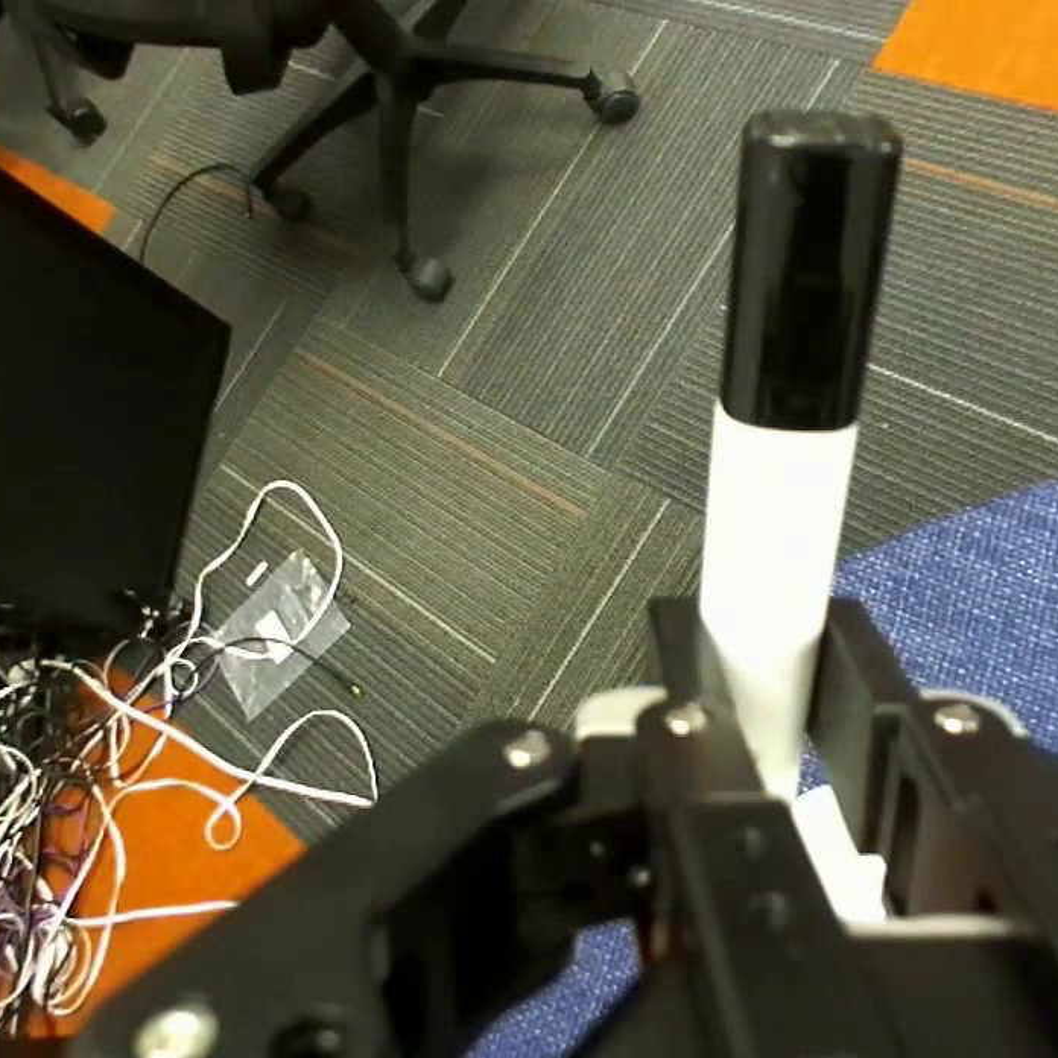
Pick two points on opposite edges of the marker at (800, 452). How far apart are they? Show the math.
Physical span ≈ 1.8 cm
Opposite edges: (714, 439), (852, 461)
Apparent span = √((852 − 714)² + (461 − 439)²) = 140 px
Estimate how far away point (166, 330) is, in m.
1.496
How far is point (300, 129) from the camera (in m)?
1.519
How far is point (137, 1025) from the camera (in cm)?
8.2
